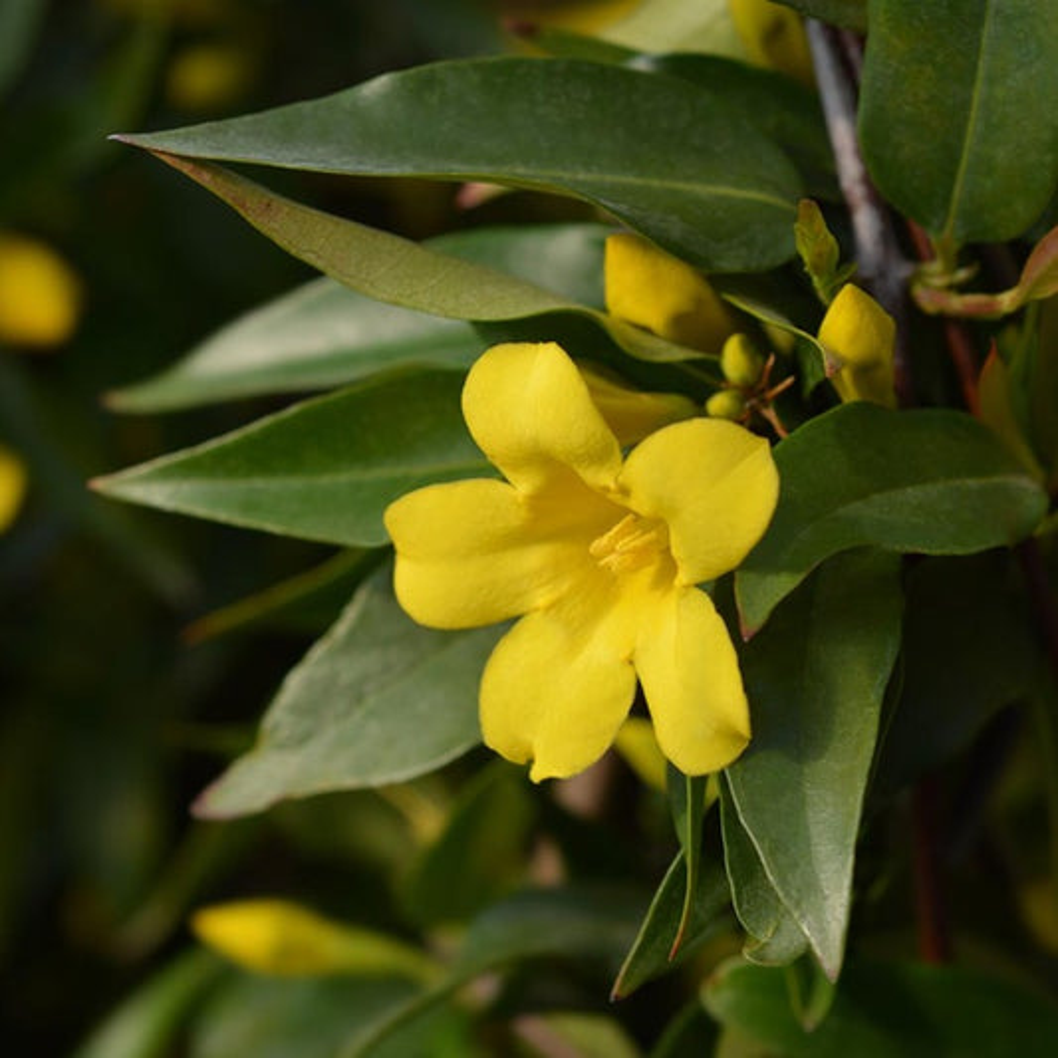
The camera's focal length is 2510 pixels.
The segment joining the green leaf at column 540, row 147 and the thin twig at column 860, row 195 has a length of 2.5 centimeters.
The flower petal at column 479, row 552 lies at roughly 17.5 centimeters from the camera.
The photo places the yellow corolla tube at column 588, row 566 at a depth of 17.9 centimeters.
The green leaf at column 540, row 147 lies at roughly 18.4 centimeters from the camera.
